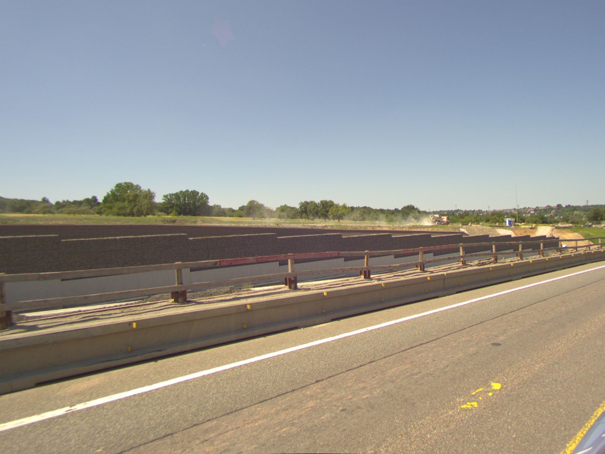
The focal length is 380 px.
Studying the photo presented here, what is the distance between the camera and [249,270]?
3935cm

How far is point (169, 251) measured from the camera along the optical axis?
34699mm

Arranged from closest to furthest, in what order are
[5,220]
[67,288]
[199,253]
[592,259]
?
[592,259] < [67,288] < [199,253] < [5,220]

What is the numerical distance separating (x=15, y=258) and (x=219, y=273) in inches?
622

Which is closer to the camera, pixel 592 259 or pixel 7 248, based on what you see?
pixel 592 259

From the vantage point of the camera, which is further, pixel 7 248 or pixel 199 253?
pixel 199 253

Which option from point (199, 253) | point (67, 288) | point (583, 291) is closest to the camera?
point (583, 291)

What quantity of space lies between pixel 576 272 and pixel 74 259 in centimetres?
3250

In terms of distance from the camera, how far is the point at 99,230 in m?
74.1

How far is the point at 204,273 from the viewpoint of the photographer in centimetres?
3636

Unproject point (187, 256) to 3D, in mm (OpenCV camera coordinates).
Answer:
(-10759, 2668, 35688)

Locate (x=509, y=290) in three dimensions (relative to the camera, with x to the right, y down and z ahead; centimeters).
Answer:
(489, 144, 870)

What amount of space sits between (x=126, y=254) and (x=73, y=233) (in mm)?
47496

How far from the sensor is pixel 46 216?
254ft

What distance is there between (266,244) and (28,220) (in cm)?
5947

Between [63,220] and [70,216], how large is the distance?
81.1 inches

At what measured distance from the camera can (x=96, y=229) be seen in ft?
242

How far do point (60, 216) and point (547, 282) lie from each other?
8859 centimetres

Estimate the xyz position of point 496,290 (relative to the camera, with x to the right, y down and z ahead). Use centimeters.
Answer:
(464, 146, 881)

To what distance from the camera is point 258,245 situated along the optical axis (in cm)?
4035

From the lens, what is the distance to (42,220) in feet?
248

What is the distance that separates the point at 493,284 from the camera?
9950 mm

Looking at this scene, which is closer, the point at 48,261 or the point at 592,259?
the point at 592,259
